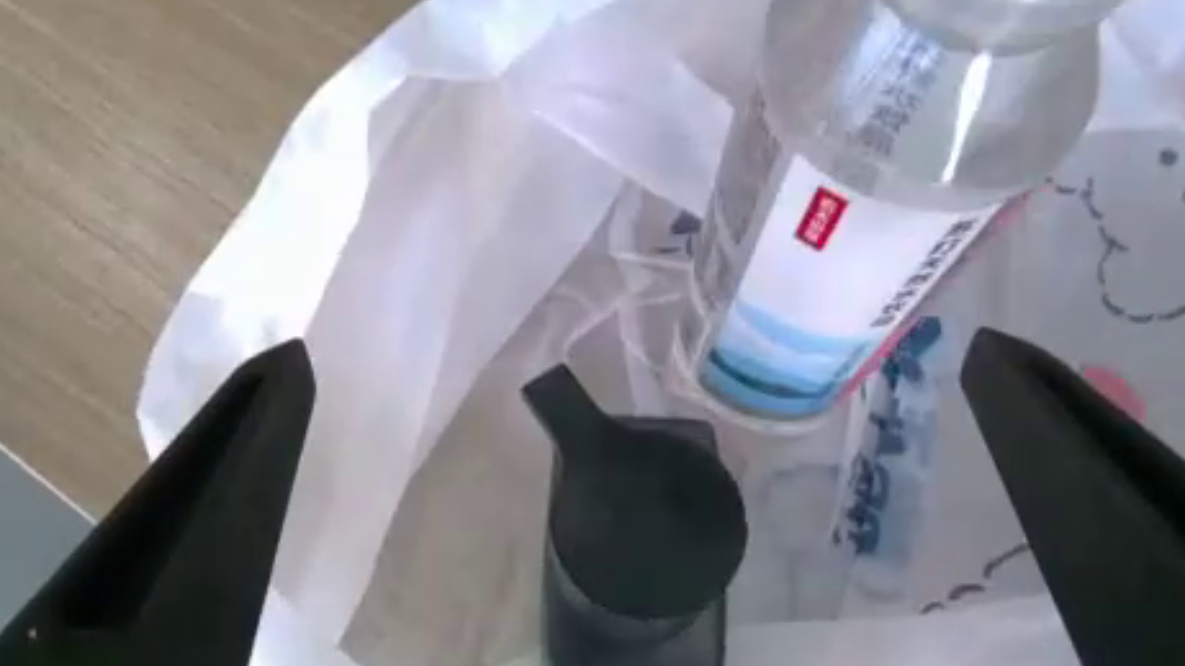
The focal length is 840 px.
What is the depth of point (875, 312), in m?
0.179
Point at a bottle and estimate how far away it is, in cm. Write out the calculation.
Position in the image: (916, 111)
Opposite edges: (752, 96), (1000, 203)
Size in the image = √((1000 − 752)² + (203 − 96)²) = 270 px
Real size ≈ 4.7 cm
Distance = focal length × real size ÷ size in the image = 840 × 4.7 ÷ 270 = 14.6 cm
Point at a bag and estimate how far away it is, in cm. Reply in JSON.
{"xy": [453, 243], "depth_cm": 26.1}
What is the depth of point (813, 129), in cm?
14.7
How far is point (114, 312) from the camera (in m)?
0.311
